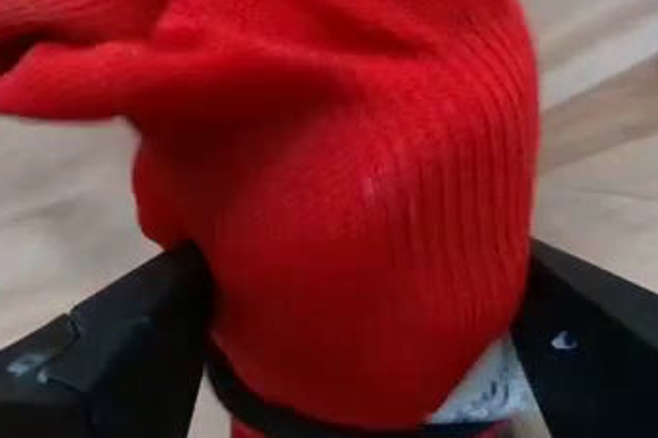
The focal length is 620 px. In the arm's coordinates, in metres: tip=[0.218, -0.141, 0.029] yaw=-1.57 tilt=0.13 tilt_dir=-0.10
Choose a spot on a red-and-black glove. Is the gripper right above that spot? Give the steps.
Red-and-black glove: pixel (333, 155)
Where the gripper would land: (356, 268)
Gap right in the picture ≈ -0.006 m
Gap up in the picture ≈ 0.026 m
Picture right, in the arm's axes = (cos(yaw), sin(yaw)) = (cos(-1.57), sin(-1.57)) = (0.001, -1.000)
Picture up, in the arm's axes = (-sin(yaw), cos(yaw)) = (1.000, 0.001)
Move = gap right * picture right + gap up * picture up = -0.006 * (0.001, -1.000) + 0.026 * (1.000, 0.001) = (0.026, 0.006) m
Goal = tip + move = (0.218, -0.141) + (0.026, 0.006) = (0.244, -0.135) m
Distance to move = sqrt(0.026^2 + 0.006^2) = 0.027 m
Lined up (within 0.02 m)? 0.027 >= 0.02, so no
